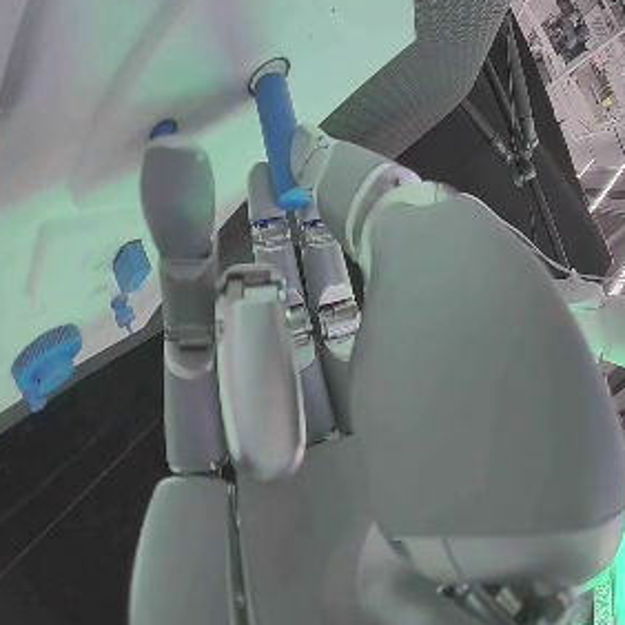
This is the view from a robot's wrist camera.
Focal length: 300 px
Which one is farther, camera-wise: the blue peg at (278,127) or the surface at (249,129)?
surface at (249,129)

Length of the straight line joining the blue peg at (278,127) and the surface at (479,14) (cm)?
21.7

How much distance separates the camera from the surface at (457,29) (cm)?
18.8

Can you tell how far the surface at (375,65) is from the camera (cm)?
18.1

